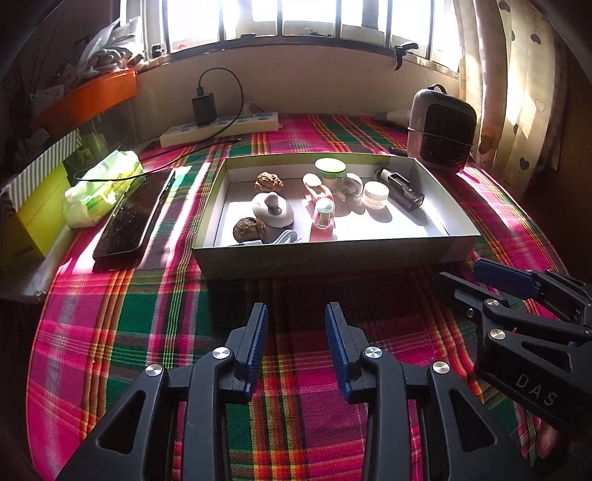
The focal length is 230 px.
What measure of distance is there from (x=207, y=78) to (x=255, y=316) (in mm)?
573

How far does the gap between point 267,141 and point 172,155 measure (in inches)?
7.21

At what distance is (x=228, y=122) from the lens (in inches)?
15.53

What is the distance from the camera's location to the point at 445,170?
0.304m

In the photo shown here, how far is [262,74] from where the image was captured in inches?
16.66

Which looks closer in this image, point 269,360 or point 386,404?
point 386,404

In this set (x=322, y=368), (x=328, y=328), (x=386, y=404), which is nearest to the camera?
(x=386, y=404)

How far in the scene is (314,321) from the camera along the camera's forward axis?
151 mm

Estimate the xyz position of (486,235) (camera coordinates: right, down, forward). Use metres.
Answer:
(0.241, -0.021, 0.212)

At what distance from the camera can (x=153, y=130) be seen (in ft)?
1.499

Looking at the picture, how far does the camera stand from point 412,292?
0.539 feet

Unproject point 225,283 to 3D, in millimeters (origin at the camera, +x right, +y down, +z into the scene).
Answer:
(-54, 25, 170)

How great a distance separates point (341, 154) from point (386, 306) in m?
0.182

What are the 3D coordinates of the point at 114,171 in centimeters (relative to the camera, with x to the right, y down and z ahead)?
(-27.0, -11.9, 24.3)

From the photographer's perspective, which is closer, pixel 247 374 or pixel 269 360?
pixel 247 374

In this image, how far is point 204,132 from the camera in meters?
0.388

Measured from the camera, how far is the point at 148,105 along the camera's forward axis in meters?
0.406

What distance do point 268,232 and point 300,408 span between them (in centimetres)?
13.4

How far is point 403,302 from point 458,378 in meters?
0.107

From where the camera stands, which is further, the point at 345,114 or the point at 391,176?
the point at 345,114

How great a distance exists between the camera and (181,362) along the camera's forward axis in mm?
126

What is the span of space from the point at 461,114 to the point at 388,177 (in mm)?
191

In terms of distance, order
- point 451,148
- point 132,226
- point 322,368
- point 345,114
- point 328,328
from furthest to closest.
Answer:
point 345,114
point 451,148
point 132,226
point 322,368
point 328,328
